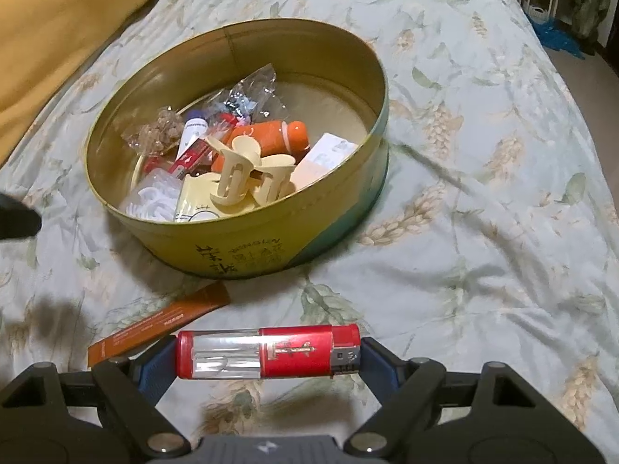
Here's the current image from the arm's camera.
What width must the gripper clear to close on the red lighter? Answer in inches. 0.8
How long is the red lighter, measured along its longest visible side? Answer in inches. 2.8
Hey, which is nearer the camera, the bedspread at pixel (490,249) or the red lighter? red lighter
